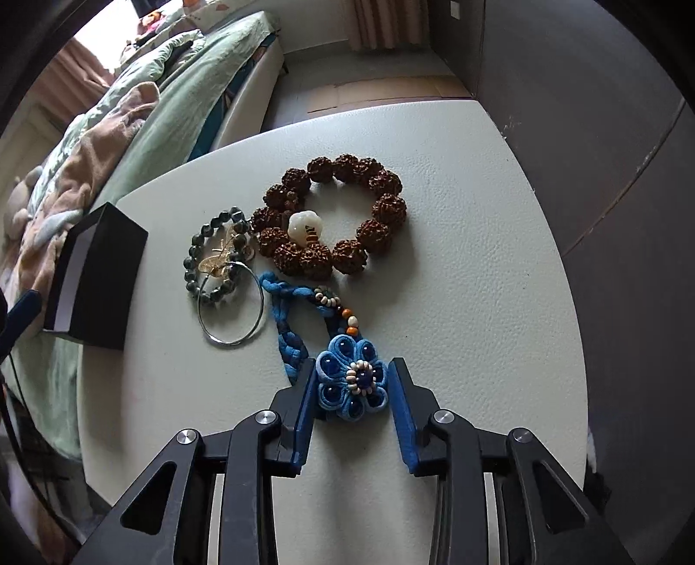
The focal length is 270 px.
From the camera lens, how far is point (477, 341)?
0.400 ft

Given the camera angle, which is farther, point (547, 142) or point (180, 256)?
point (547, 142)

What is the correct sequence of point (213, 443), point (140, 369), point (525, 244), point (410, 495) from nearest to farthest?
point (213, 443) → point (410, 495) → point (525, 244) → point (140, 369)

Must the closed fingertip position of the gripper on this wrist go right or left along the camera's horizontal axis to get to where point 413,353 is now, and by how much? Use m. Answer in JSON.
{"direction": "right", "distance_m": 0.029}

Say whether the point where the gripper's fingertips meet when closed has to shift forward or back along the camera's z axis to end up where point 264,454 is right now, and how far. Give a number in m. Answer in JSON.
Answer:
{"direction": "back", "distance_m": 0.065}

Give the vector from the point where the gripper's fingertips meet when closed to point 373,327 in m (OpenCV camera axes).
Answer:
(0.010, -0.022, 0.006)

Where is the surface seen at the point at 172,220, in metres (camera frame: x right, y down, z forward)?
(-0.162, -0.072, 0.196)

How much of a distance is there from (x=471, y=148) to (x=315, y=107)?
103.9cm

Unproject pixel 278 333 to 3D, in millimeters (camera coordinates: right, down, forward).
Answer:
(-41, 19, 145)

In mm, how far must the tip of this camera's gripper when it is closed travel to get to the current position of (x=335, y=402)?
24

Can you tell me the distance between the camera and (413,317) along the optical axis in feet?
0.436

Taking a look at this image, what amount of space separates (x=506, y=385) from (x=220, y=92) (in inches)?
32.49

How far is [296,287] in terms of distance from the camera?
0.139 metres

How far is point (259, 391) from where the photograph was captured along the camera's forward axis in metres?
0.137

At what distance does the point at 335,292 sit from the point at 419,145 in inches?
4.84

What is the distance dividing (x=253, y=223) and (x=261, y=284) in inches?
1.61

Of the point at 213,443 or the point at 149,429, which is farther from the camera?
the point at 149,429

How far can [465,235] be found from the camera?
0.139 m

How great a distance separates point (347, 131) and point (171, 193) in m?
0.183

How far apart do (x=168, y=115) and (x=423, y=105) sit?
0.482m

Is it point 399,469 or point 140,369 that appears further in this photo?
point 140,369

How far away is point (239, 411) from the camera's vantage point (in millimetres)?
135

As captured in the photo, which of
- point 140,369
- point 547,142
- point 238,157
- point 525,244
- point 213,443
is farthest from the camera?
point 547,142

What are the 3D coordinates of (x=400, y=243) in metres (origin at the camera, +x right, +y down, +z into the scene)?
(0.028, -0.031, 0.146)

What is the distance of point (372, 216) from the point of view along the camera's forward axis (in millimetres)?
142

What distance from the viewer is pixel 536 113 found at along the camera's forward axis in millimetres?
447

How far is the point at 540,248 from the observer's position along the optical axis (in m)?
0.126
